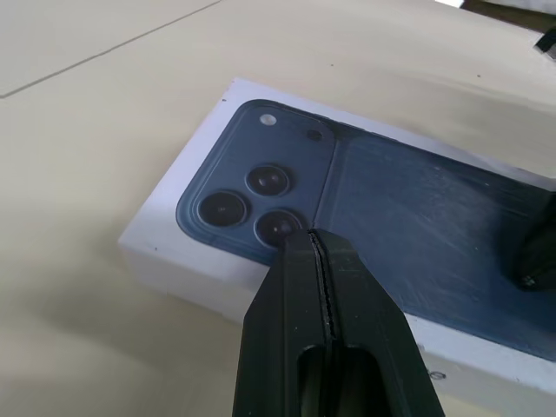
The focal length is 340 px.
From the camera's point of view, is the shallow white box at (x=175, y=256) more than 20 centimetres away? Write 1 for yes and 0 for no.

0

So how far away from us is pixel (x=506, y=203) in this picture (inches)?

Roughly 5.2 inches.

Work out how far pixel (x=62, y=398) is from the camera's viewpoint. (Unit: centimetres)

The camera is 10.0 centimetres from pixel (x=62, y=398).

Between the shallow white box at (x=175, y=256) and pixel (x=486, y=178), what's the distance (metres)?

0.127 metres or so.

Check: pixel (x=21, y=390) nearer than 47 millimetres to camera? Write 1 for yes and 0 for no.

0

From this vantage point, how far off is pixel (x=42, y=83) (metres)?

Pixel (x=42, y=83) sits about 0.193 metres away.

